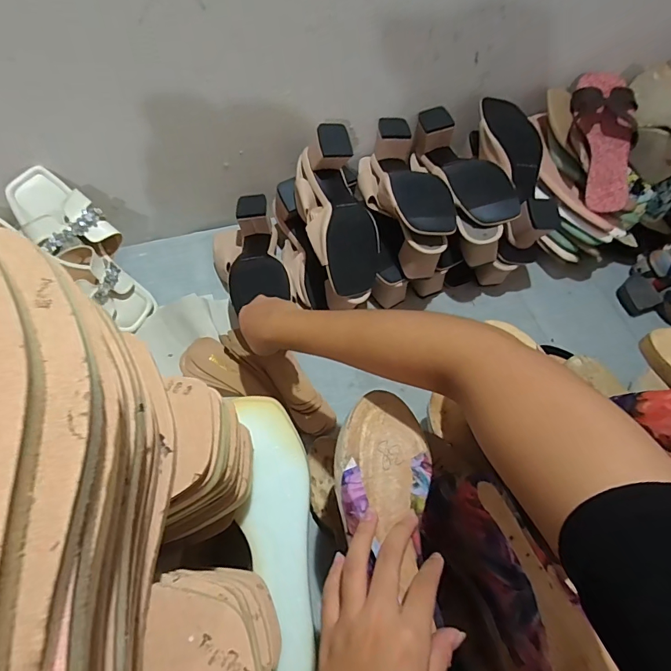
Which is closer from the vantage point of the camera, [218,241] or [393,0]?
[393,0]

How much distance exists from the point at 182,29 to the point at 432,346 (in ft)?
1.539

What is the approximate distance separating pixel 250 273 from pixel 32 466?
0.504 meters

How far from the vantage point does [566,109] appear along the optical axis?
701 mm

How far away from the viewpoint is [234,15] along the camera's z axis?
1.593 ft

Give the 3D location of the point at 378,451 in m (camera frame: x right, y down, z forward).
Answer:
(0.036, 0.097, 0.347)

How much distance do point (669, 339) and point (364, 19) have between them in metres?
0.531

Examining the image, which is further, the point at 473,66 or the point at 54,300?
the point at 473,66

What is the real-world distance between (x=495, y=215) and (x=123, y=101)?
1.683ft

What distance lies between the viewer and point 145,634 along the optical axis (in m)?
0.189

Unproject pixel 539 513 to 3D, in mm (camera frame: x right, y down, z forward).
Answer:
(107, 94, 221)

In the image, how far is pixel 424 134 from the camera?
26.85 inches

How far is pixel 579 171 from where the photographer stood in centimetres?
70.3

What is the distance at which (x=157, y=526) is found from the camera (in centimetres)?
20.2

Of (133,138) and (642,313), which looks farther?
(642,313)

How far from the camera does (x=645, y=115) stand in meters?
0.674

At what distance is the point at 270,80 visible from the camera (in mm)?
563

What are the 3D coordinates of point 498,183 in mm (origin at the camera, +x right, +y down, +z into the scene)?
(242, -226, 626)

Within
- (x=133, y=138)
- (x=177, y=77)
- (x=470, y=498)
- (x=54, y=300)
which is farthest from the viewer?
(x=133, y=138)

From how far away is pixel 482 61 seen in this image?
0.640 metres

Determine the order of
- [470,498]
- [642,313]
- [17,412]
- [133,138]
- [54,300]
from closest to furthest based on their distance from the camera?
[17,412], [54,300], [470,498], [133,138], [642,313]

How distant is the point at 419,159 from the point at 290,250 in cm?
27.5

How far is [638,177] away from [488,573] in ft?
2.337
